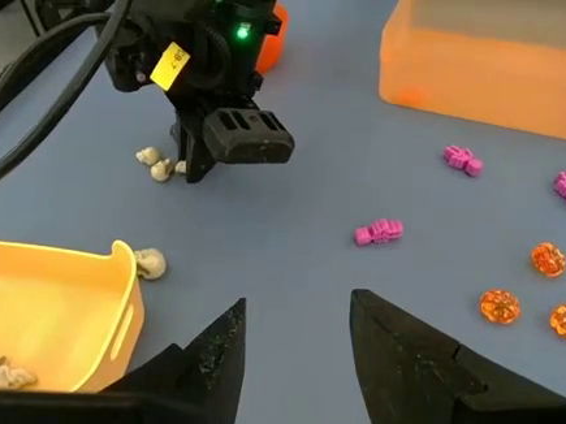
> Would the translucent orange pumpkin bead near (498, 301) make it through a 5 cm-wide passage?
yes
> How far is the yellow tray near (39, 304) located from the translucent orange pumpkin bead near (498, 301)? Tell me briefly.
My estimate is 31.5 cm.
